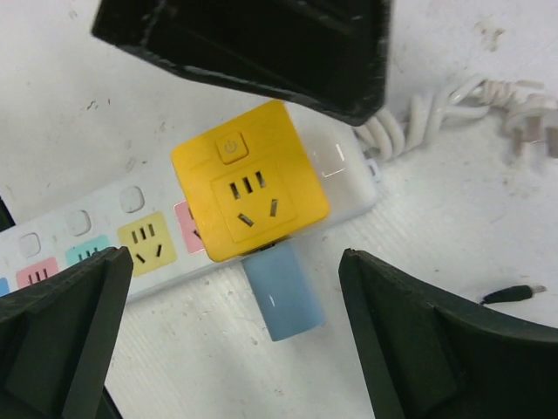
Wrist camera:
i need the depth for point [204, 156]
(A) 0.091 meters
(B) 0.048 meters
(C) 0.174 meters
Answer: C
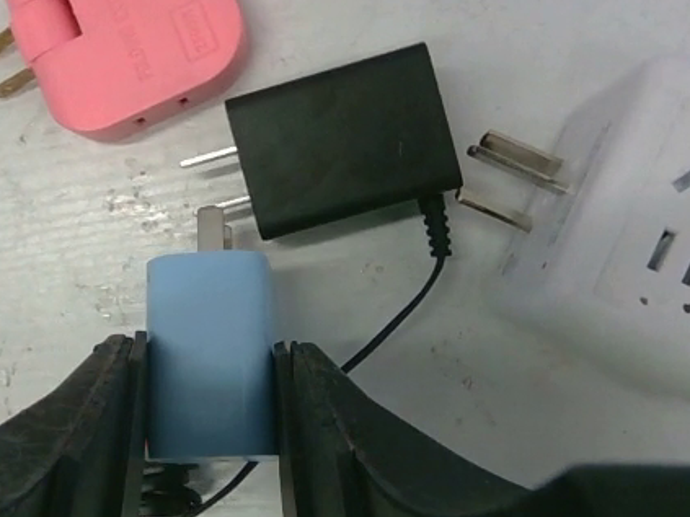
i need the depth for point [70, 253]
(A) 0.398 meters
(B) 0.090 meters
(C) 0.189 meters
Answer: C
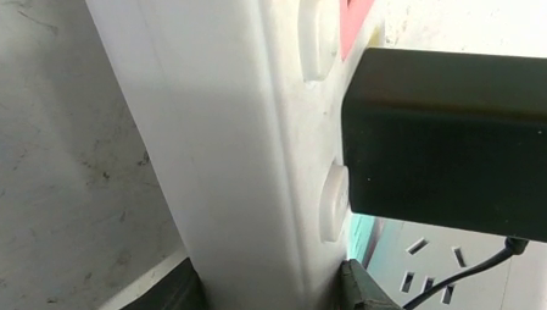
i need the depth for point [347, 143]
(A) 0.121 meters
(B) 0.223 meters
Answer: A
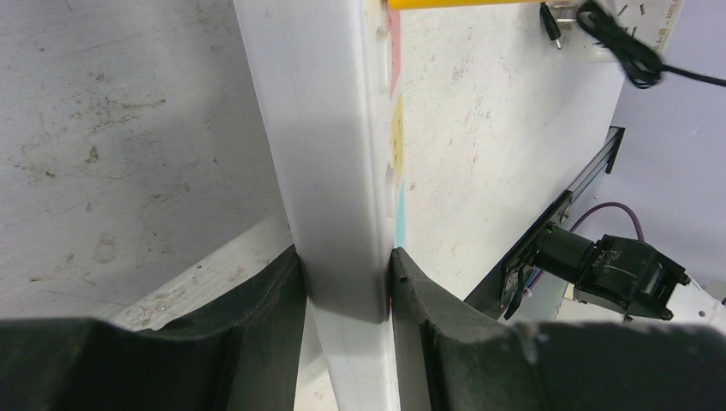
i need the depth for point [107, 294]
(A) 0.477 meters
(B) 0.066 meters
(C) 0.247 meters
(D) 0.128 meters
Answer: D
